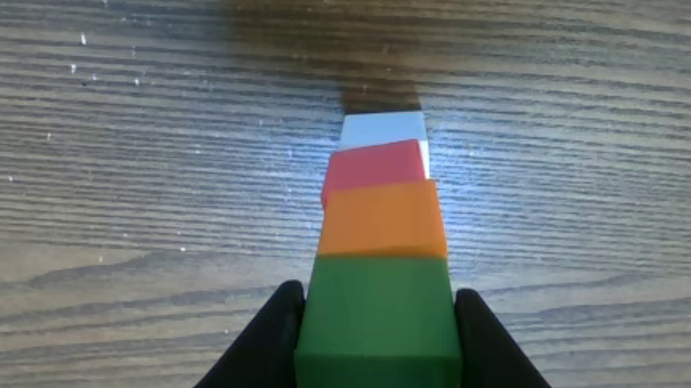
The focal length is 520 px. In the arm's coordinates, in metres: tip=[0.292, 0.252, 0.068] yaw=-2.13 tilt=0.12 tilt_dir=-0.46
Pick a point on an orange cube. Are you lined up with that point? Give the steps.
Orange cube: pixel (379, 219)
Where the gripper would land: (377, 317)
Error right in the image: about -0.001 m
Error up in the image: about 0.010 m
Image right, in the arm's axes = (cos(yaw), sin(yaw)) = (cos(-2.13), sin(-2.13)) = (-0.531, -0.848)
Image up, in the arm's axes = (-sin(yaw), cos(yaw)) = (0.848, -0.531)
Move = error right * image right + error up * image up = -0.001 * (-0.531, -0.848) + 0.010 * (0.848, -0.531) = (0.009, -0.004) m
New position = tip + move = (0.292, 0.252) + (0.009, -0.004) = (0.301, 0.248) m
Distance to move = sqrt(0.009^2 + (-0.004)^2) = 0.010 m
Lined up (within 0.02 m)? 0.010 < 0.02, so yes
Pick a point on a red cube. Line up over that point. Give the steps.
Red cube: pixel (377, 165)
Where the gripper would land: (377, 317)
Error right in the image: about -0.001 m
Error up in the image: about 0.013 m
Image right, in the arm's axes = (cos(yaw), sin(yaw)) = (cos(-2.13), sin(-2.13)) = (-0.531, -0.848)
Image up, in the arm's axes = (-sin(yaw), cos(yaw)) = (0.848, -0.531)
Move = error right * image right + error up * image up = -0.001 * (-0.531, -0.848) + 0.013 * (0.848, -0.531) = (0.012, -0.006) m
New position = tip + move = (0.292, 0.252) + (0.012, -0.006) = (0.304, 0.246) m
Distance to move = sqrt(0.012^2 + (-0.006)^2) = 0.013 m
Lined up already (within 0.02 m)? 0.013 < 0.02, so yes
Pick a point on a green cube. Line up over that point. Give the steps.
Green cube: pixel (377, 342)
Where the gripper would land: (377, 317)
Error right in the image: about 0.000 m
Error up in the image: about 0.007 m, after correcting for the viewing angle (in raw pixels, the point is below the landing spot)
Image right, in the arm's axes = (cos(yaw), sin(yaw)) = (cos(-2.13), sin(-2.13)) = (-0.531, -0.848)
Image up, in the arm's axes = (-sin(yaw), cos(yaw)) = (0.848, -0.531)
Move = error right * image right + error up * image up = 0.000 * (-0.531, -0.848) + 0.007 * (0.848, -0.531) = (0.006, -0.004) m
New position = tip + move = (0.292, 0.252) + (0.006, -0.004) = (0.298, 0.248) m
Distance to move = sqrt(0.006^2 + (-0.004)^2) = 0.007 m
Lined up already (within 0.02 m)? 0.007 < 0.02, so yes
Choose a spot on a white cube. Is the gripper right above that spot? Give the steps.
White cube: pixel (386, 126)
Where the gripper would land: (377, 317)
Error right in the image: about 0.001 m
Error up in the image: about 0.015 m
Image right, in the arm's axes = (cos(yaw), sin(yaw)) = (cos(-2.13), sin(-2.13)) = (-0.531, -0.848)
Image up, in the arm's axes = (-sin(yaw), cos(yaw)) = (0.848, -0.531)
Move = error right * image right + error up * image up = 0.001 * (-0.531, -0.848) + 0.015 * (0.848, -0.531) = (0.012, -0.009) m
New position = tip + move = (0.292, 0.252) + (0.012, -0.009) = (0.304, 0.243) m
Distance to move = sqrt(0.012^2 + (-0.009)^2) = 0.015 m
Lined up (within 0.02 m)? 0.015 < 0.02, so yes
